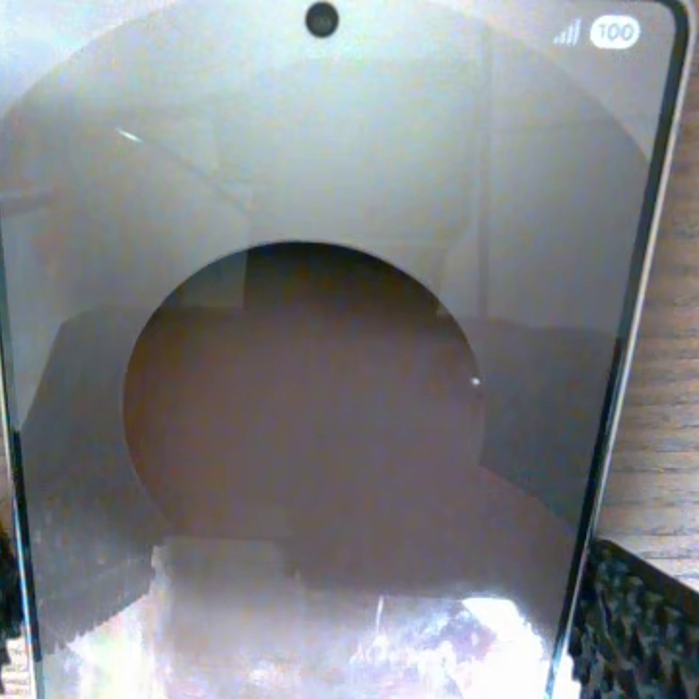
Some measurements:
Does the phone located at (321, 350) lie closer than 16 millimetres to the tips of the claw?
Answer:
no
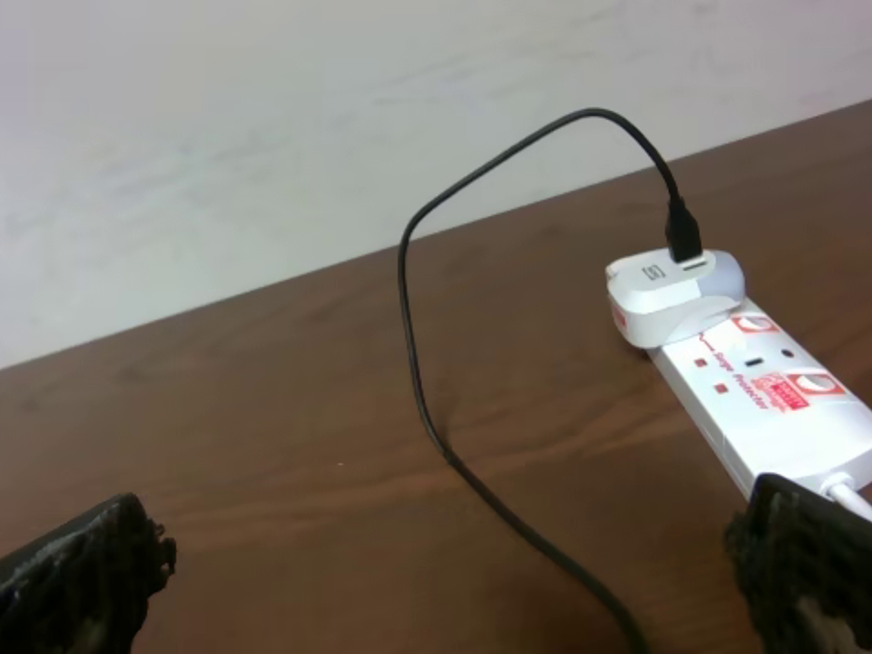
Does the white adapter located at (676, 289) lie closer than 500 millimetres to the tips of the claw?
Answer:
yes
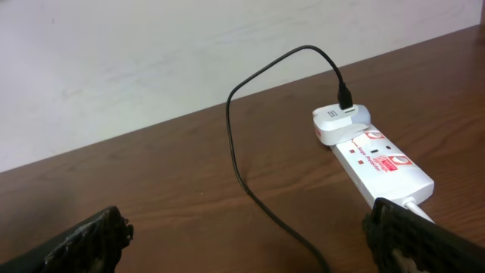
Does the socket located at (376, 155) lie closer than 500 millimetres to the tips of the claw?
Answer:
yes
